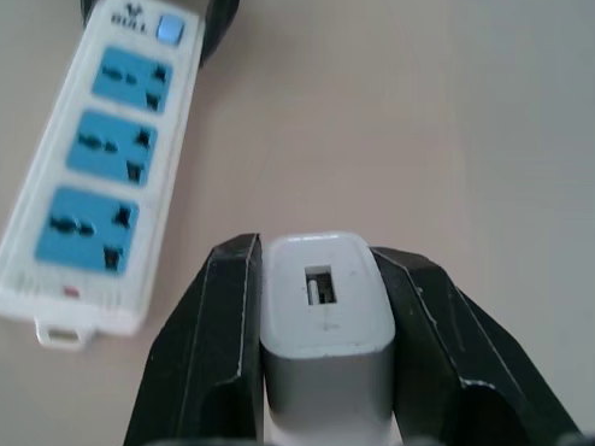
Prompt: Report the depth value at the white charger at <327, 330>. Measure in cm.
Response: Measured from the camera, the white charger at <327, 330> is 7.6 centimetres away.

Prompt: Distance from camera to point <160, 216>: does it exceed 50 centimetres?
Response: No

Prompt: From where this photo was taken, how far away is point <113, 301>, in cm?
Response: From where the picture was taken, point <113, 301> is about 19.2 centimetres away.

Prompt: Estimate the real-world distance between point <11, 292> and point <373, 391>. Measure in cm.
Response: The real-world distance between point <11, 292> and point <373, 391> is approximately 15.7 centimetres.

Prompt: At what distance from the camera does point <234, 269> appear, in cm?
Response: From the viewpoint of this photo, point <234, 269> is 7.9 centimetres away.

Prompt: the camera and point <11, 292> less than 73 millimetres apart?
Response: No

